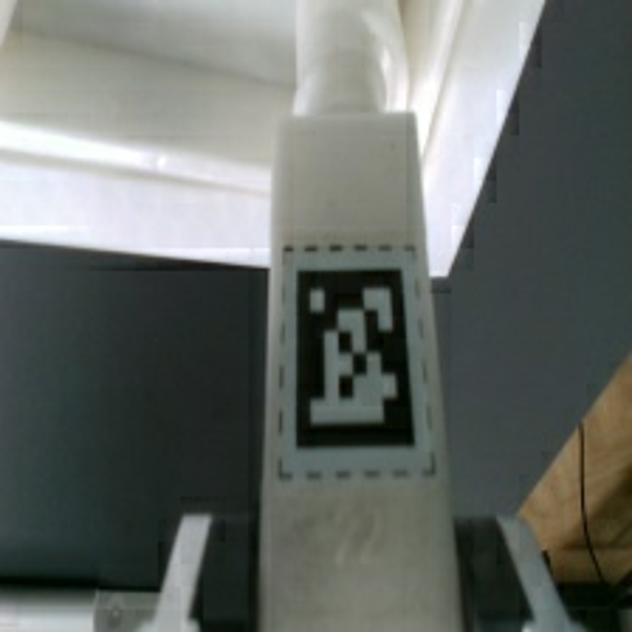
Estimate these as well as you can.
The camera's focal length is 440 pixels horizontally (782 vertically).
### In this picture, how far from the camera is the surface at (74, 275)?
202mm.

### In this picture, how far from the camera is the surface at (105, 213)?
151mm.

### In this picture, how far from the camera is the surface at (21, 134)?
133mm.

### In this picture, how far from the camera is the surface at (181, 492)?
305mm.

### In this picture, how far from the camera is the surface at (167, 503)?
311mm.

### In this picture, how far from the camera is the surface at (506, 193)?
197mm.

